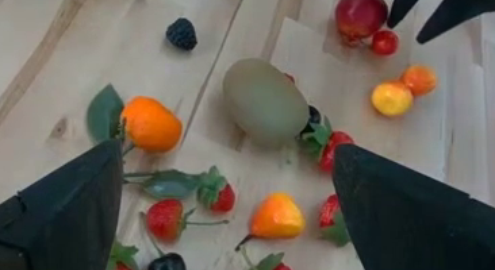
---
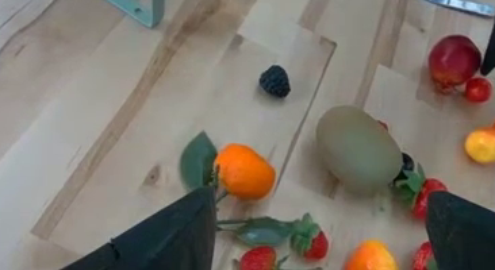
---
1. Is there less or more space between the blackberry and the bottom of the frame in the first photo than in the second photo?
More
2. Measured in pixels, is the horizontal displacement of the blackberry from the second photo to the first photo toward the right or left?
Left
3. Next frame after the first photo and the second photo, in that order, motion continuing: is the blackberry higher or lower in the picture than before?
Lower
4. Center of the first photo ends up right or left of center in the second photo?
Right
